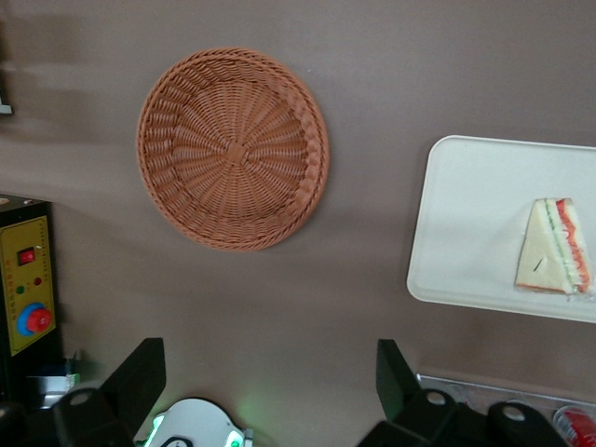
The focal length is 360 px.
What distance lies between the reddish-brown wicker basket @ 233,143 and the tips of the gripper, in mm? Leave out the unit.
443
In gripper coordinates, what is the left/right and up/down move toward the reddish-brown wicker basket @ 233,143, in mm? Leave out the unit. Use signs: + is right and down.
(-89, -115)
